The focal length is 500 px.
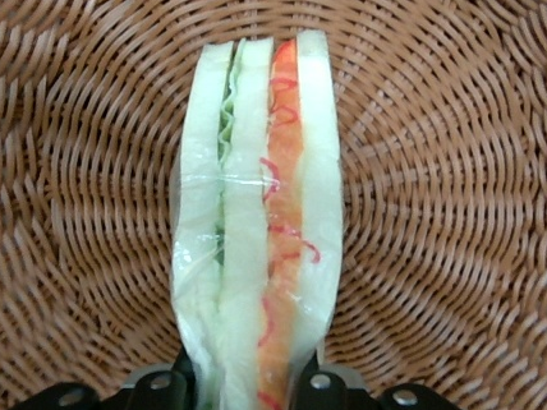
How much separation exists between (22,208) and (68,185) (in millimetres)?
22

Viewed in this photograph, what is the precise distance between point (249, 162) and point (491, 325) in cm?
14.7

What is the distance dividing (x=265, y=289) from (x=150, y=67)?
0.390 ft

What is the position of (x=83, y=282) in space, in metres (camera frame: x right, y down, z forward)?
(-0.088, 0.036, 0.235)

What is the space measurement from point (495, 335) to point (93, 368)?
182 millimetres

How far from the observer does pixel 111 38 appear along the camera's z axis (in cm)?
20.5

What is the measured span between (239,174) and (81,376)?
0.463 feet

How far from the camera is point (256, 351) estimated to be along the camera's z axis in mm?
131

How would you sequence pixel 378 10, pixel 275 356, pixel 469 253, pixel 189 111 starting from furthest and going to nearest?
pixel 469 253
pixel 378 10
pixel 189 111
pixel 275 356

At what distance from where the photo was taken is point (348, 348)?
23.2 cm

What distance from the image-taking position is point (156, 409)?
109 mm

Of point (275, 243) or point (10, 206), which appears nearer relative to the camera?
point (275, 243)

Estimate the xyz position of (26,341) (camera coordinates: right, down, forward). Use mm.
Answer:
(-106, 59, 218)

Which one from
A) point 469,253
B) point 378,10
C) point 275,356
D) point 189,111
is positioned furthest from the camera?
point 469,253

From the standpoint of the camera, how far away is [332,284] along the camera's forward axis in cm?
13.7

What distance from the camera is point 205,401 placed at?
129 millimetres

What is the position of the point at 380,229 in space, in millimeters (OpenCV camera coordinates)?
(47, 11, 216)

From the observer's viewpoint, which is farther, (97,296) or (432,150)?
(97,296)

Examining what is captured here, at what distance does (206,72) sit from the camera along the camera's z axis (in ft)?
0.526

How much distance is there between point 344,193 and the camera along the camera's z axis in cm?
21.2

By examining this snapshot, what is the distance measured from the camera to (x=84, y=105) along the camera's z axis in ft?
0.701

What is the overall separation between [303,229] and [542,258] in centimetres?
12.7
